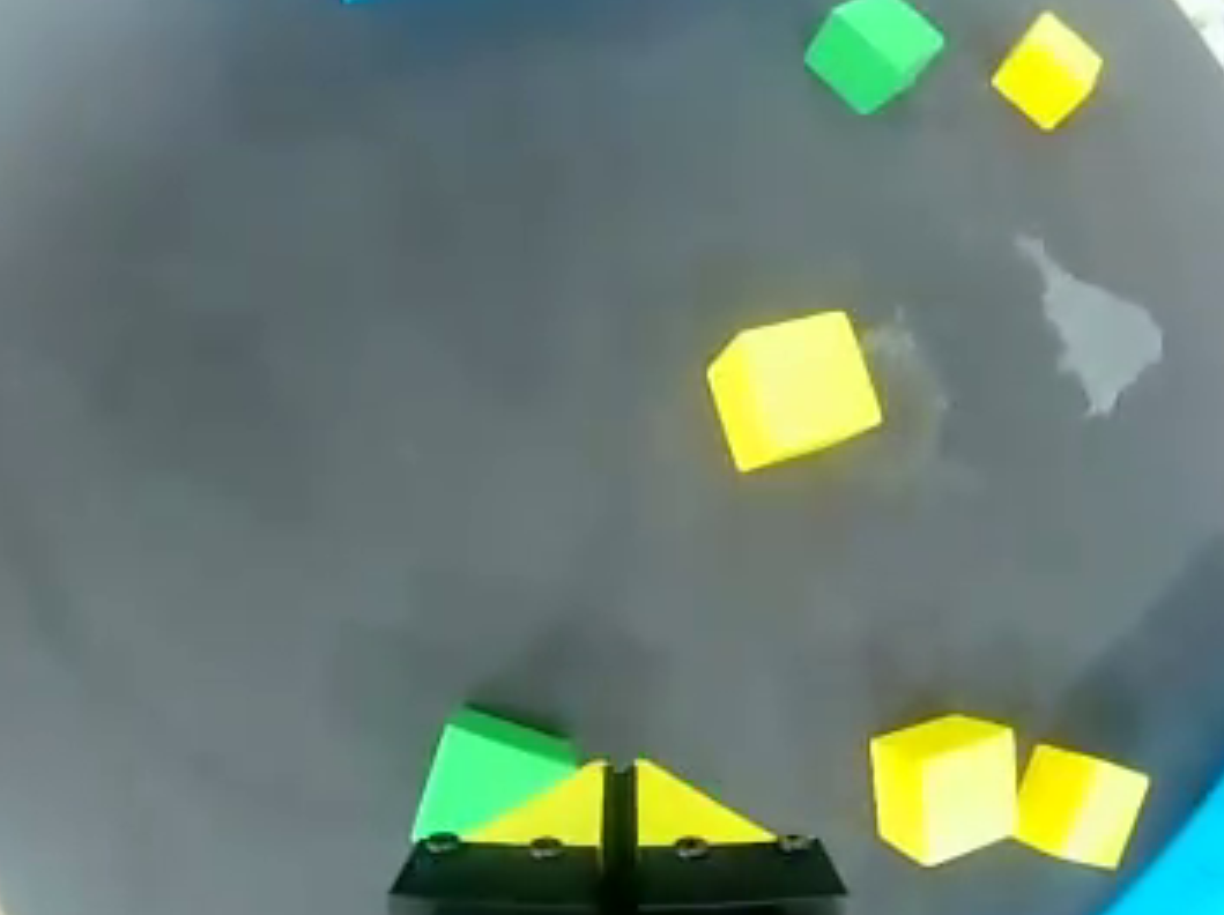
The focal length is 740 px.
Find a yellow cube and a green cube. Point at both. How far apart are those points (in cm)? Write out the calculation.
Yellow cube: at (795, 386), depth ≈ 16.6 cm
Green cube: at (490, 771), depth ≈ 14.7 cm
Offset across the image ≈ 10.8 cm
Depth offset = 16.6 − 14.7 = 1.9 cm
Distance = √(offset across the image² + depth offset²) = √(10.8² + 1.9²) = 11.0 cm
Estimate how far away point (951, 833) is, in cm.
16.0
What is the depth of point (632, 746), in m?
0.180
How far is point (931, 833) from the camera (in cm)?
16.0
